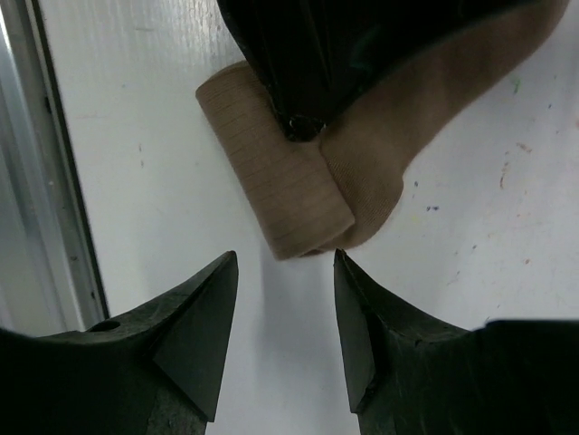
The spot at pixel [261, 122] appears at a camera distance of 14.8 cm.
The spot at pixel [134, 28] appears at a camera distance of 15.8 cm.
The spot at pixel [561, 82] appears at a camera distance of 16.5 cm.
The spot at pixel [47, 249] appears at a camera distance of 19.0 cm.
